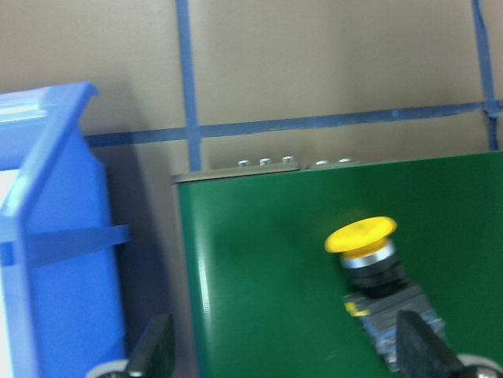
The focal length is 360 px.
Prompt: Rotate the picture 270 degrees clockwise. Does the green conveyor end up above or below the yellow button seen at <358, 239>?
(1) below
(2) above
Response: 1

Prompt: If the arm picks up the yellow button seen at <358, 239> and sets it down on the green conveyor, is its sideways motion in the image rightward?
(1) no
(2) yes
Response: 1

